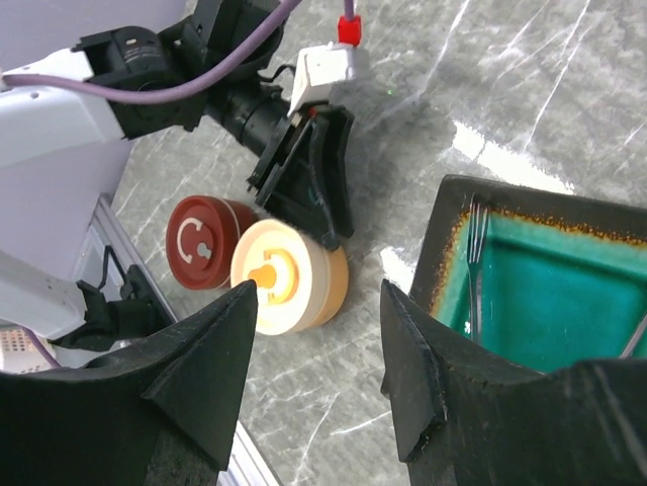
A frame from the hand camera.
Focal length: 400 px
How far into the scene is the point at <325, 160>, counting from the camera?
Options: 65.5 cm | 38.1 cm
=> 38.1 cm
please estimate depth for the point at <175, 393>
Options: 14.1 cm | 7.4 cm
=> 7.4 cm
What is the direct line distance between the point at <325, 160> and the point at <197, 136>?
Options: 30.3 cm | 9.4 cm | 16.9 cm
=> 30.3 cm
is the point at <278, 172> closer than 17 cm to the camera
Options: No | Yes
=> No
Which one's nearer, the point at <197, 136> or the point at <404, 102>?
Options: the point at <404, 102> | the point at <197, 136>
=> the point at <404, 102>
Estimate the distance from the camera to the point at <454, 367>.
Options: 7.2 cm | 3.4 cm | 32.2 cm | 15.2 cm
=> 7.2 cm
Tell me the distance from the viewpoint to the point at <325, 453>.
Options: 27.8 cm | 17.9 cm | 43.1 cm
=> 43.1 cm
